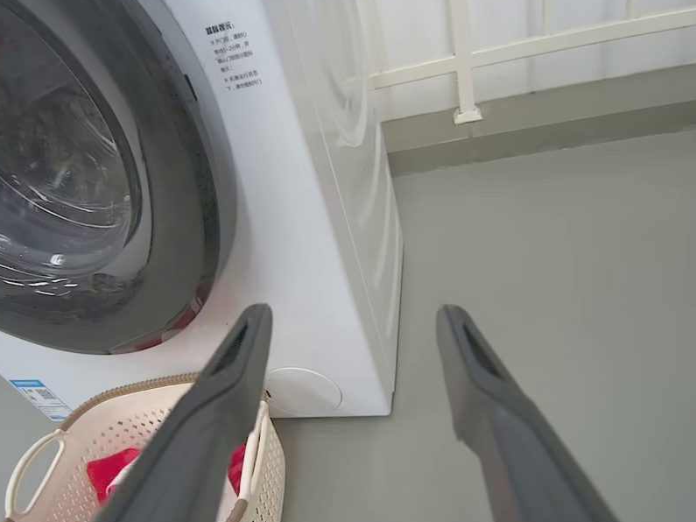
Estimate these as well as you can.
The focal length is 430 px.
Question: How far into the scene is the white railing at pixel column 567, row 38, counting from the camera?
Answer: Looks like 42.1 in.

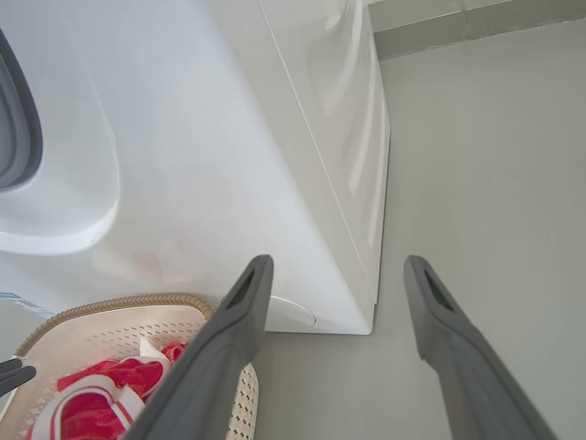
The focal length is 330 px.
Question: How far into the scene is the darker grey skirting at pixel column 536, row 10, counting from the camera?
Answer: Looks like 26.4 in.

